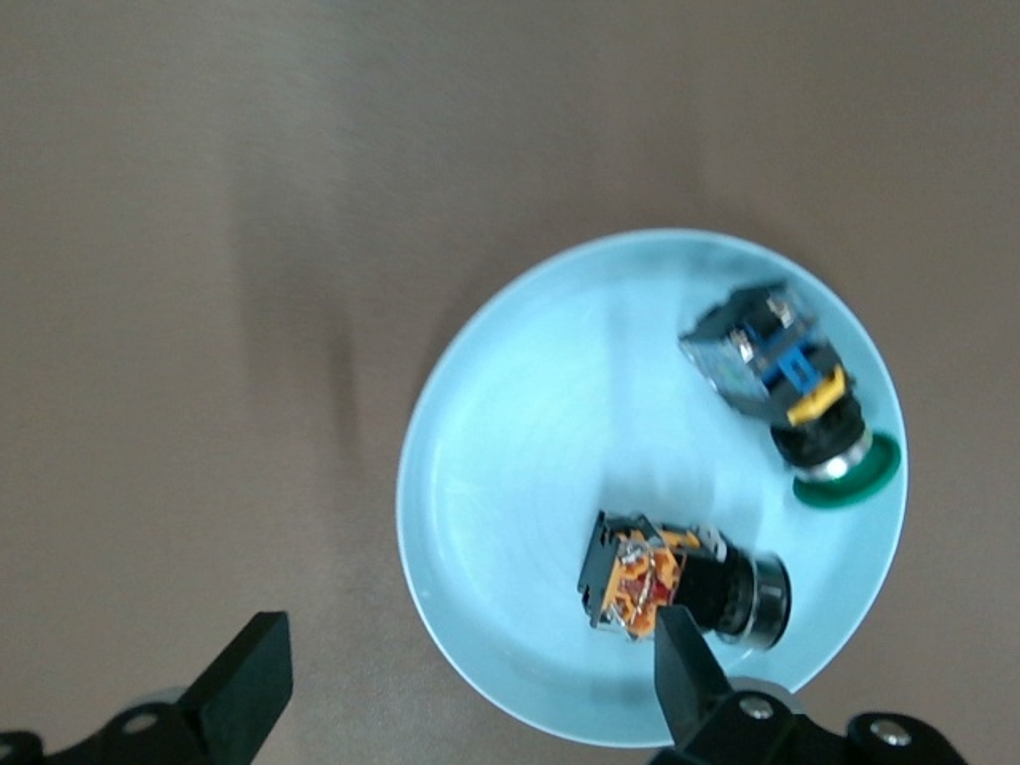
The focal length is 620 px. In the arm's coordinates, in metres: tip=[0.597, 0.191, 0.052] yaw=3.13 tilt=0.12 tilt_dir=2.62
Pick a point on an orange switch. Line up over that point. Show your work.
Orange switch: pixel (681, 582)
Going straight down, the gripper lands at: (468, 539)
Gap right in the image ~ 0.070 m
Gap up in the image ~ -0.009 m
Image right, in the arm's axes = (cos(yaw), sin(yaw)) = (cos(3.13), sin(3.13)) = (-1.000, 0.012)
Image up, in the arm's axes = (-sin(yaw), cos(yaw)) = (-0.012, -1.000)
Move = gap right * image right + gap up * image up = 0.070 * (-1.000, 0.012) + (-0.009) * (-0.012, -1.000) = (-0.070, 0.010) m
Goal = tip + move = (0.597, 0.191) + (-0.070, 0.010) = (0.527, 0.201) m
Distance to move = sqrt((-0.070)**2 + 0.010**2) = 0.071 m
Lined up before the move (within 0.02 m)? 0.071 >= 0.02, so no
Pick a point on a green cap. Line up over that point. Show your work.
Green cap: pixel (850, 477)
Going straight down, the gripper lands at: (468, 539)
Gap right in the image ~ 0.131 m
Gap up in the image ~ 0.023 m
Image right, in the arm's axes = (cos(yaw), sin(yaw)) = (cos(3.13), sin(3.13)) = (-1.000, 0.012)
Image up, in the arm's axes = (-sin(yaw), cos(yaw)) = (-0.012, -1.000)
Move = gap right * image right + gap up * image up = 0.131 * (-1.000, 0.012) + 0.023 * (-0.012, -1.000) = (-0.131, -0.021) m
Goal = tip + move = (0.597, 0.191) + (-0.131, -0.021) = (0.466, 0.170) m
Distance to move = sqrt((-0.131)**2 + (-0.021)**2) = 0.133 m
Lined up before the move (within 0.02 m)? 0.133 >= 0.02, so no
